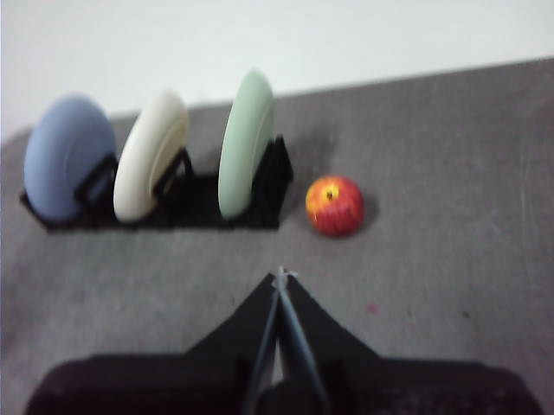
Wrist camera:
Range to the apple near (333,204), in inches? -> about 17.8 inches
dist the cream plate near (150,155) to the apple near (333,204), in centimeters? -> about 23.3 centimeters
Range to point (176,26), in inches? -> about 30.3 inches
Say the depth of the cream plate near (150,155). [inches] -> about 19.0 inches
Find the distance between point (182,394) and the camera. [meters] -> about 0.052 meters
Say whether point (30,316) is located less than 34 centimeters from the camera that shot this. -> no
